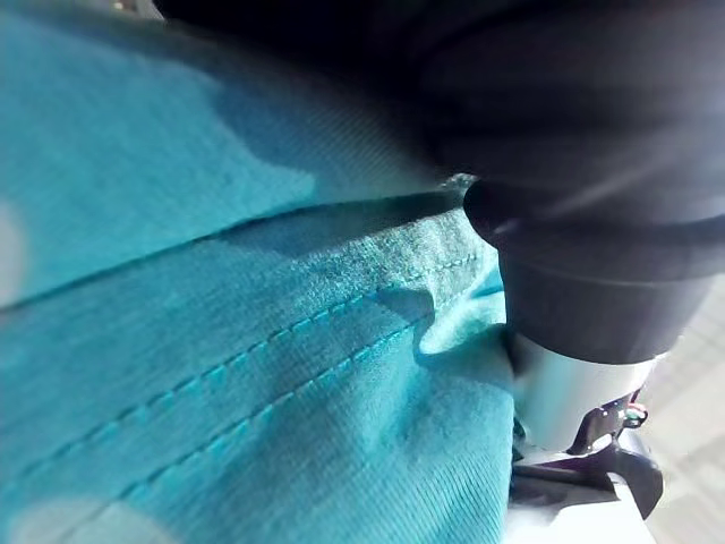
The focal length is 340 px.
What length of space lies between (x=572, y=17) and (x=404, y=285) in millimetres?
53

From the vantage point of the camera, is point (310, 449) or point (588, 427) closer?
point (310, 449)

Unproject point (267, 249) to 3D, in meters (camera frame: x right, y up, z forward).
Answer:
(-0.021, 0.007, 0.070)

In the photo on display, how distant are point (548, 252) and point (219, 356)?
0.065 m

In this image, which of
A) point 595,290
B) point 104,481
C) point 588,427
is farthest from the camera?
point 588,427

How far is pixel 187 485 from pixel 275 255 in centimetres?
4.2

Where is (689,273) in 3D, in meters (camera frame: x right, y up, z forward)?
(0.057, 0.002, 0.060)

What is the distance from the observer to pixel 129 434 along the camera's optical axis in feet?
0.173

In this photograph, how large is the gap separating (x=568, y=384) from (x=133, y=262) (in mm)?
112

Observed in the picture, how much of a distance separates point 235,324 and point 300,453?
0.026 meters

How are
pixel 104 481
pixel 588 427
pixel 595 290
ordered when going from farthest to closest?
pixel 588 427
pixel 595 290
pixel 104 481

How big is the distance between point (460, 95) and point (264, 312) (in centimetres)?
5.3

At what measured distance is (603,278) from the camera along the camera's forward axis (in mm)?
64

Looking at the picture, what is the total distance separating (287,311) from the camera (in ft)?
0.219

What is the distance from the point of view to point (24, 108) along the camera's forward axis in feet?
0.142

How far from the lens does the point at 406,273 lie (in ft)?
0.262

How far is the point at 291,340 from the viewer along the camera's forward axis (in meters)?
0.066

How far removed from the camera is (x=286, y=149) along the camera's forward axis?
6.3 centimetres

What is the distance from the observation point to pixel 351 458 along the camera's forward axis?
0.063 m

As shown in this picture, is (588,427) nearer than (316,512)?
No

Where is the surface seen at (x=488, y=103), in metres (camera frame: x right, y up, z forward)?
(0.019, 0.030, 0.056)

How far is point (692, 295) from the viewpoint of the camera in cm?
6.6
